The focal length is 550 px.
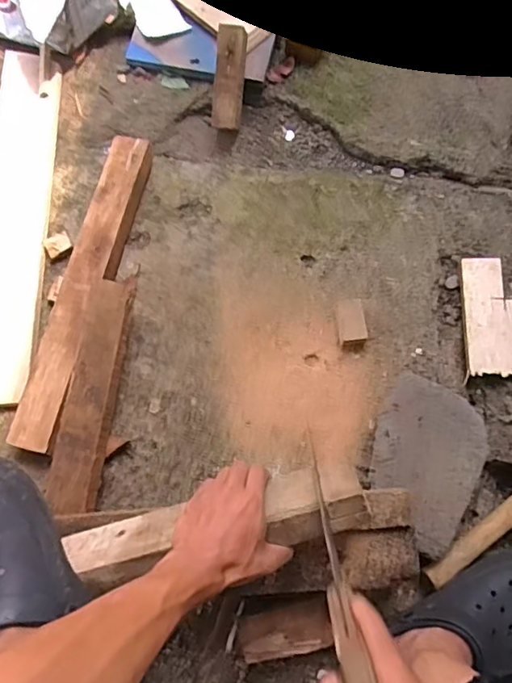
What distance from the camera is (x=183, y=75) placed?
3.170 feet

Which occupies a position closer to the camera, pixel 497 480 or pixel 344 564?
pixel 344 564

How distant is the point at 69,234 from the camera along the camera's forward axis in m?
0.866

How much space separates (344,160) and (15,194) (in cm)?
54.4

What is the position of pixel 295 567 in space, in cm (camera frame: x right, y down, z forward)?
(4.4, 25.2, 61.1)

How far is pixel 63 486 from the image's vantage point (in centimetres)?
70.2

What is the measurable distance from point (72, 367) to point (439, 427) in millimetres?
490

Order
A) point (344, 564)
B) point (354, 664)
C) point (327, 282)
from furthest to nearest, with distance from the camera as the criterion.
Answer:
1. point (327, 282)
2. point (344, 564)
3. point (354, 664)

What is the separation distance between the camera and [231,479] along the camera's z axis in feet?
1.827

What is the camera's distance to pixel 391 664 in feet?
1.058

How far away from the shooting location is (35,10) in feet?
2.993

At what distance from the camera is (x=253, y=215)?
0.863m

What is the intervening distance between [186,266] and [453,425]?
448mm

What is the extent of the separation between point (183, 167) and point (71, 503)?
554 mm

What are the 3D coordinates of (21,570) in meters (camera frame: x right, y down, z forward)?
(-0.211, 0.206, 0.493)

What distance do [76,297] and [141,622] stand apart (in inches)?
20.25

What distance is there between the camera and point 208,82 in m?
0.963

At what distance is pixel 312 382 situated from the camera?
0.779 meters

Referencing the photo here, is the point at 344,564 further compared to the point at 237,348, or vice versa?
the point at 237,348

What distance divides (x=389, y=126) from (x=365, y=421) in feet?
1.656

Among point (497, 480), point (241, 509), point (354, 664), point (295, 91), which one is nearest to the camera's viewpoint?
point (354, 664)

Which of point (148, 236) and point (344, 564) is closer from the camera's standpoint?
point (344, 564)

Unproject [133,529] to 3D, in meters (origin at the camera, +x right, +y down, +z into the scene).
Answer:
(-0.132, 0.202, 0.590)
